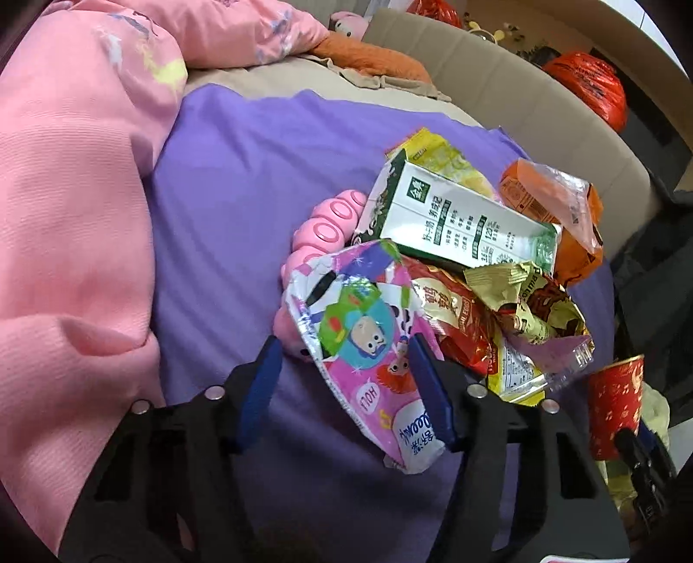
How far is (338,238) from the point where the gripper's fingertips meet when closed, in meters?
0.07

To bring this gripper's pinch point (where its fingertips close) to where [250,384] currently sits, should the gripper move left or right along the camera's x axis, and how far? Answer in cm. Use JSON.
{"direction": "left", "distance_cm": 3.0}

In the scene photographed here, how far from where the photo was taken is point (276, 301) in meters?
0.14

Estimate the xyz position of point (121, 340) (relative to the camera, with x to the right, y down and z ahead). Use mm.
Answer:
(-85, 25, 73)

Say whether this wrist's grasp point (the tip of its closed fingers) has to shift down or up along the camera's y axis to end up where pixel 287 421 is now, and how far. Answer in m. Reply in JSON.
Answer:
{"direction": "down", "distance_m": 0.032}

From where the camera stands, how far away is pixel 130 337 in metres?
0.08

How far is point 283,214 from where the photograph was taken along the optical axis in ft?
0.60

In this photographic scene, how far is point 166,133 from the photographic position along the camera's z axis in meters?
0.18

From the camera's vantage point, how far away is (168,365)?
0.338 feet

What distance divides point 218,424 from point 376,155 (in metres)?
0.29

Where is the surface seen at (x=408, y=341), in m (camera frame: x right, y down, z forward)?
(0.031, 0.031, 0.122)

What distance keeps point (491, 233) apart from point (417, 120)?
393 mm

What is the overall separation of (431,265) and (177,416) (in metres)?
0.15

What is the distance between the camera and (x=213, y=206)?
167 millimetres

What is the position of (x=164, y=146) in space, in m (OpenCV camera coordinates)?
(-0.169, -0.123, 0.187)

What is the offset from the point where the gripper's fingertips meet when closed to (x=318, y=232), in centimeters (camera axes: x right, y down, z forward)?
(-1.5, -6.1, 3.0)

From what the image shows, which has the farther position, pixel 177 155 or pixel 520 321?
pixel 177 155

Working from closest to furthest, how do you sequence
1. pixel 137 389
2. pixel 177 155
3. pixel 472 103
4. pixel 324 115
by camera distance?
pixel 137 389, pixel 177 155, pixel 324 115, pixel 472 103

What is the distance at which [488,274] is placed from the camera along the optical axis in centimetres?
13.8

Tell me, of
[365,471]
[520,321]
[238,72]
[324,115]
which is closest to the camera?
[365,471]

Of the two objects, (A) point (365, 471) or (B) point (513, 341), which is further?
(B) point (513, 341)

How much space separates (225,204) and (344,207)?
86 mm

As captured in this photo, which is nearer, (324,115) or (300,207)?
(300,207)

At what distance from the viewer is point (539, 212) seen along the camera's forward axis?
0.17 meters

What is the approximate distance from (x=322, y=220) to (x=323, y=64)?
2.171 feet

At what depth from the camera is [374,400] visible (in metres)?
0.11

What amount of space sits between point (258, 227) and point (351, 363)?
0.11m
